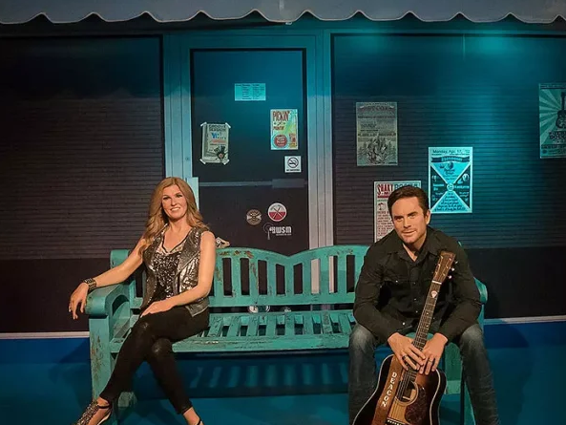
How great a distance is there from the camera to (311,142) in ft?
15.9

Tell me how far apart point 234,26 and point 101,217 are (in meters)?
1.95

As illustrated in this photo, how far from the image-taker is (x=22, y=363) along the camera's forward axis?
4.86 metres

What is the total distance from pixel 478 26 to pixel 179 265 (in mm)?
3186

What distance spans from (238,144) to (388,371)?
235cm

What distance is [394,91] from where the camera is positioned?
16.0 feet

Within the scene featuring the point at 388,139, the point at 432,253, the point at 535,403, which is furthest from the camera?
the point at 388,139

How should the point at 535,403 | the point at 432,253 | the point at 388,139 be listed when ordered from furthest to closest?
1. the point at 388,139
2. the point at 535,403
3. the point at 432,253

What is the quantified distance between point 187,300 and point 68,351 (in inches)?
74.4

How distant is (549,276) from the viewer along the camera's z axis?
5254 mm

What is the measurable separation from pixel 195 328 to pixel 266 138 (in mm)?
1809

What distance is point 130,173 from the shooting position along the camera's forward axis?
4.79m

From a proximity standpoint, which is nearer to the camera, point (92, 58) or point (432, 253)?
point (432, 253)

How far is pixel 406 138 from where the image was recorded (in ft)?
16.2

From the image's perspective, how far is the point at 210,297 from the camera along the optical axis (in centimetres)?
445

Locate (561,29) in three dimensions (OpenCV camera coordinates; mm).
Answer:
(2354, -1555, 4903)

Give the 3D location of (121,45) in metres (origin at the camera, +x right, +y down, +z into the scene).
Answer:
(-1.33, -1.38, 4.64)

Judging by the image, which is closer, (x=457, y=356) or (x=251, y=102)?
(x=457, y=356)

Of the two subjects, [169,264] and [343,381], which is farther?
[343,381]

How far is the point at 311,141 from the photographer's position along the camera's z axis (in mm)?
4860

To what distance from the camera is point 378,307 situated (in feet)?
12.0

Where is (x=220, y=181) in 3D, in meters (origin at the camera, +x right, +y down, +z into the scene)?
(-0.53, -0.26, 4.89)

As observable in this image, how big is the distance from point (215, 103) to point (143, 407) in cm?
240
